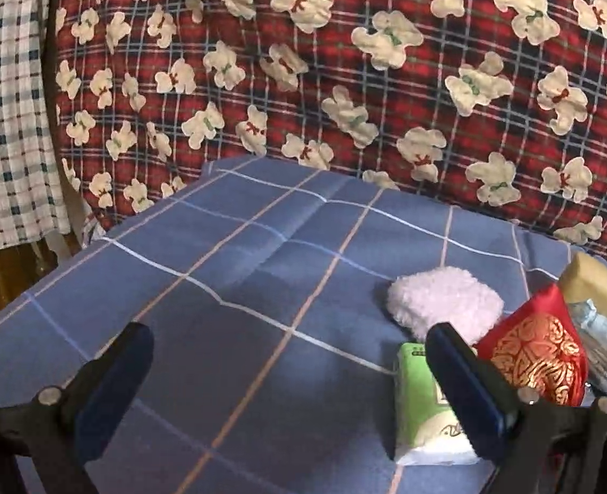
viewer distance to the point at 367,157: 409 mm
viewer distance to the point at 284,364: 185 mm
viewer distance to the point at 183,115: 480 mm
